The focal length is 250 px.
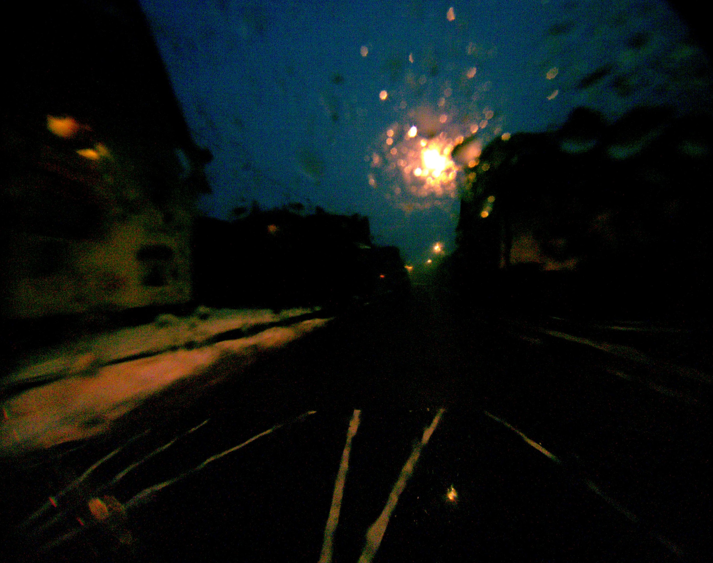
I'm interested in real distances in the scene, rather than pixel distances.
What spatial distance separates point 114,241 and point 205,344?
398 centimetres

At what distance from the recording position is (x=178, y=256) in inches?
381

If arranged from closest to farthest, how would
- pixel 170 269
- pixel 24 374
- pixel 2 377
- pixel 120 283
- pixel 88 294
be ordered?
1. pixel 2 377
2. pixel 24 374
3. pixel 88 294
4. pixel 120 283
5. pixel 170 269

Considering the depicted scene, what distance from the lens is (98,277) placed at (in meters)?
6.41

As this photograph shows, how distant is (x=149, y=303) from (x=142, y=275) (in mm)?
949

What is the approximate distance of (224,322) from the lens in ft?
28.0

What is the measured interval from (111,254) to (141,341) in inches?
110

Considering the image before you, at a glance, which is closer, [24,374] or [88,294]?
[24,374]

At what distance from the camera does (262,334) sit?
745 cm

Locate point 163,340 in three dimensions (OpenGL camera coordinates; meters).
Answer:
(-4.61, -1.33, -5.94)

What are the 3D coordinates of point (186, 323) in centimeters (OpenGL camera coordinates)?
(-573, -131, -835)

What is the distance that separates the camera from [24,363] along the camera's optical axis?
15.3 feet

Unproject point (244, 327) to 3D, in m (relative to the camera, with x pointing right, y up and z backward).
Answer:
(-3.63, -1.38, -8.03)

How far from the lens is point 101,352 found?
5.08m

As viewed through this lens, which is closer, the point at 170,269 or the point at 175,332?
the point at 175,332

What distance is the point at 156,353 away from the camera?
5.26 metres

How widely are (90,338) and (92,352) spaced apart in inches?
64.7

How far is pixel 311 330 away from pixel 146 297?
17.6 ft

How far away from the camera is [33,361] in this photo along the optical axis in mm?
4810

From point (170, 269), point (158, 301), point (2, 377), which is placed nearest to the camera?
point (2, 377)

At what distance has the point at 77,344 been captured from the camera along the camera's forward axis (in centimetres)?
572

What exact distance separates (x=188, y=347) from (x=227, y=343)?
0.84 meters

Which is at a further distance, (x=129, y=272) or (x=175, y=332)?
(x=129, y=272)
